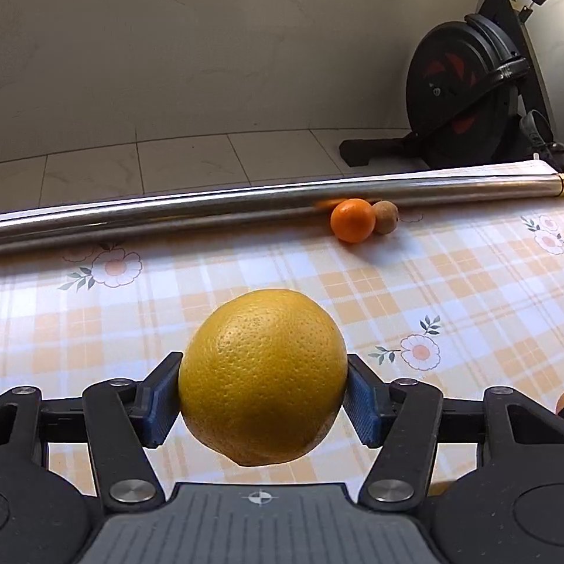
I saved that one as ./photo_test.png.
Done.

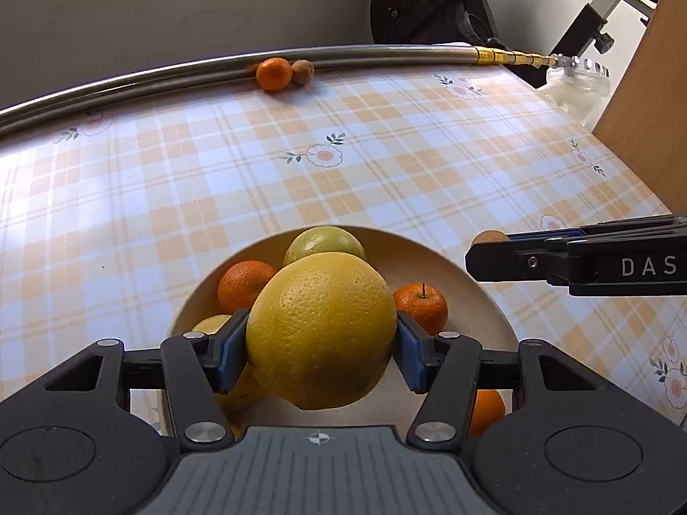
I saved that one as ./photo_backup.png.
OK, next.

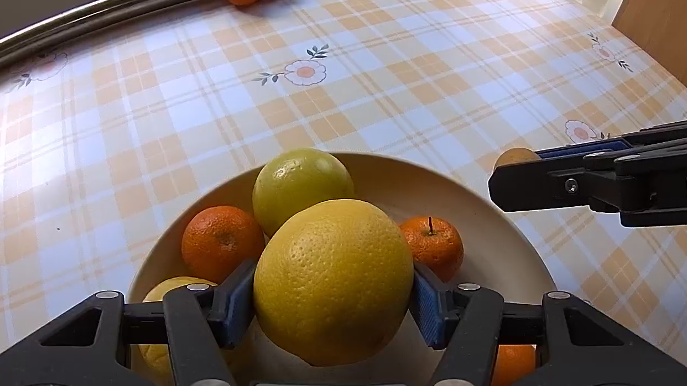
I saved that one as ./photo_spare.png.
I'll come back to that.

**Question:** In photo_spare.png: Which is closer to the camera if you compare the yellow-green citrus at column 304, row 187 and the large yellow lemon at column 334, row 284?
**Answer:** large yellow lemon

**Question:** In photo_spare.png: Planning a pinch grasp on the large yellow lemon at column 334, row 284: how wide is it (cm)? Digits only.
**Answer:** 4.6

